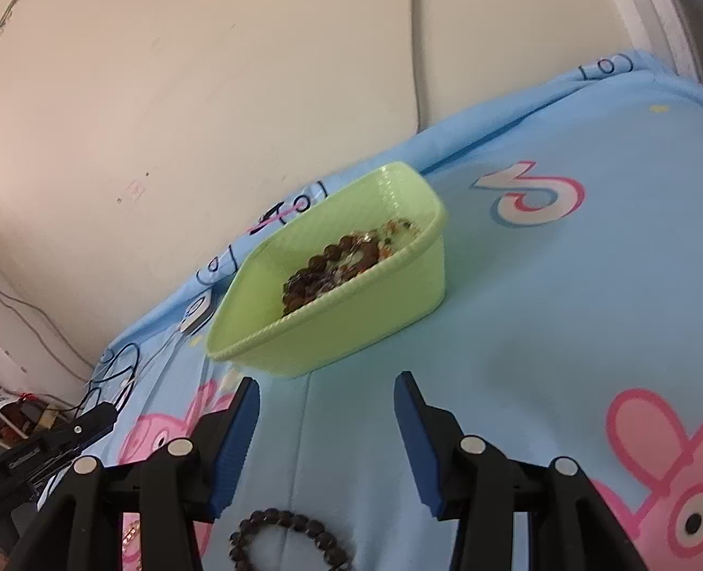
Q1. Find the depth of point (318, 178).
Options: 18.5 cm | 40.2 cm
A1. 40.2 cm

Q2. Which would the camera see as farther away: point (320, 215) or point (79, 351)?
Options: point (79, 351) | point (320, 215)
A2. point (79, 351)

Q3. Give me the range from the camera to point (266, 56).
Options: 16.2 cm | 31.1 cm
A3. 31.1 cm

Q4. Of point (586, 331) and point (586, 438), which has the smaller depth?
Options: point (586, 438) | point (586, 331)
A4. point (586, 438)

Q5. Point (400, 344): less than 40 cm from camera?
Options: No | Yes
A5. Yes

